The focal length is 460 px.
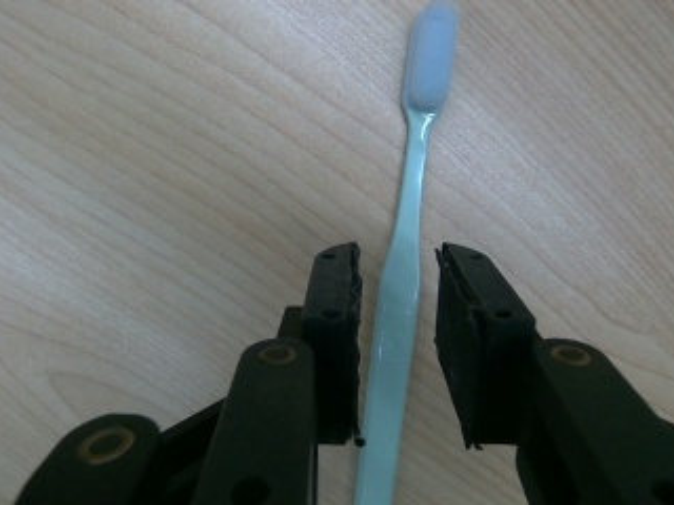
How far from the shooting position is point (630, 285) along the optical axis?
14.2cm

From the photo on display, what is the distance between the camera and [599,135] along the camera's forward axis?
13.4 cm

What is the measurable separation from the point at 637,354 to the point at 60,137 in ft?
0.631

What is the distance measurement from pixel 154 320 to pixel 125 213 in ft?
0.112

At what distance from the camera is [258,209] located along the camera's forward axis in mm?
139

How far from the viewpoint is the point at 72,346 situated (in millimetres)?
148

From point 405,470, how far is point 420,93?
122 mm

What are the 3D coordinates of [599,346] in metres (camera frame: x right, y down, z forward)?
(0.086, 0.031, 0.146)

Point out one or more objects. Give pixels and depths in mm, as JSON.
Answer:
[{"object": "pale toothbrush", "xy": [409, 253], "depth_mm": 139}]

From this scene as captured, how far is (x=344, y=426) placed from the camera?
0.078 m

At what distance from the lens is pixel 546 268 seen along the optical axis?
0.141 meters

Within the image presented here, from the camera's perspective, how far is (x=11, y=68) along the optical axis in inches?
5.24

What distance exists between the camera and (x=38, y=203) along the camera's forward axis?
0.140 meters

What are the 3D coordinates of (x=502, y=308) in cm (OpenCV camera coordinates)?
(2.7, 0.9, 7.4)

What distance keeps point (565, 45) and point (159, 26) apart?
11.6 cm

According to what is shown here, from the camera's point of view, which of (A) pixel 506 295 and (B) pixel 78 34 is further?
(B) pixel 78 34

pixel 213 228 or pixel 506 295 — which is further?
pixel 213 228
